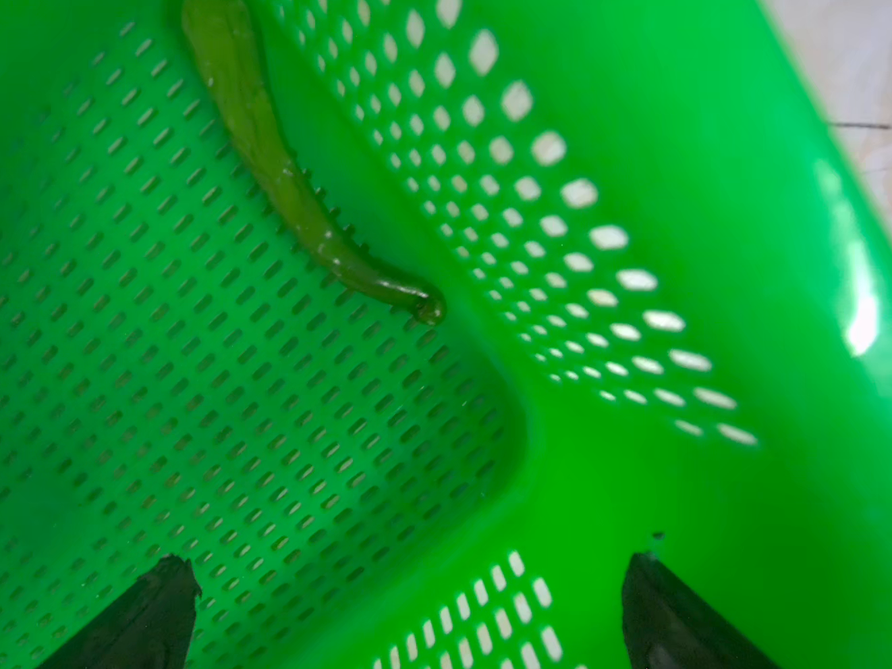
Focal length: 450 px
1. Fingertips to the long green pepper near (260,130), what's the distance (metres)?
0.111
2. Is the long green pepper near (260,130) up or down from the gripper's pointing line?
up
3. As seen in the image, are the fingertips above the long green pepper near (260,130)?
no
